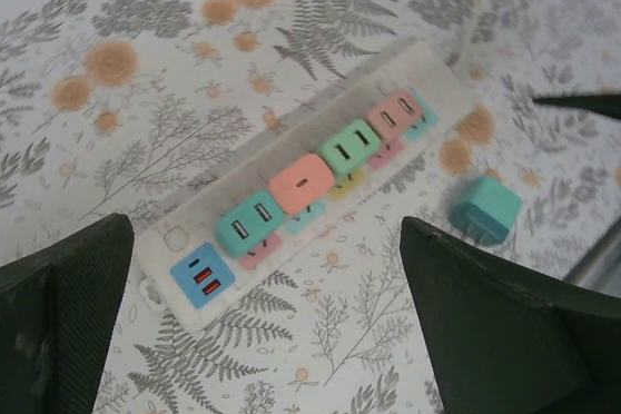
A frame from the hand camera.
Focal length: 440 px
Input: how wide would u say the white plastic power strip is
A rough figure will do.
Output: 8 centimetres
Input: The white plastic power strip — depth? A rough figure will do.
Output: 37 centimetres
